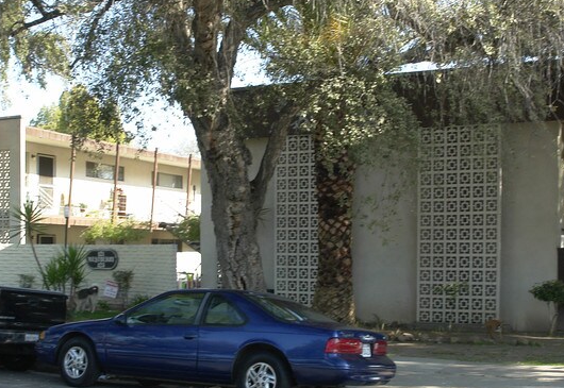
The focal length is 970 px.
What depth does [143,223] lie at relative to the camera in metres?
35.9

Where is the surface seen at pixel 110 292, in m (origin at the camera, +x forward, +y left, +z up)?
(23.13, 4.14, -2.38)

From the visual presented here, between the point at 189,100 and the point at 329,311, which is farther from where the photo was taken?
the point at 329,311

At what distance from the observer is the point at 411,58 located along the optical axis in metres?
16.9

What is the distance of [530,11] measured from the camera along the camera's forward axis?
15.4 metres

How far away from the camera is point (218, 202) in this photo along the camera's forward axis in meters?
16.9

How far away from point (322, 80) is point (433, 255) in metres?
6.64

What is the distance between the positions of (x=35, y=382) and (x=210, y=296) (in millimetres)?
3179

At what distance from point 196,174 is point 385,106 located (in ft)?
95.2

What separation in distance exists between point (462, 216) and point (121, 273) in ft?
27.1

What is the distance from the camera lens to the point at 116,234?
31929mm

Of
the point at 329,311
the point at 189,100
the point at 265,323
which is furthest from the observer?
the point at 329,311

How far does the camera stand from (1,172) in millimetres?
30872

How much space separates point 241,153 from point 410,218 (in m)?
5.91

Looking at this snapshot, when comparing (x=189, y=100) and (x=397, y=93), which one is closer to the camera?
(x=189, y=100)

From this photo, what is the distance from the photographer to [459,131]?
2082cm

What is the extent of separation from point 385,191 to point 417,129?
300 centimetres

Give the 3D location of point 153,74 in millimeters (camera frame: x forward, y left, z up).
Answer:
(15607, 2082, 1934)

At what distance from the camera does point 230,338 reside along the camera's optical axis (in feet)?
38.6

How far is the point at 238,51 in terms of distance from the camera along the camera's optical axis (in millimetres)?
17363

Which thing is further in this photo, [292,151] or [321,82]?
[292,151]

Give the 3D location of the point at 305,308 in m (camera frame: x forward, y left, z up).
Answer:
(12.64, -0.31, -1.49)

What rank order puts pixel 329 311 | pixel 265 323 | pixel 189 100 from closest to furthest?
pixel 265 323
pixel 189 100
pixel 329 311
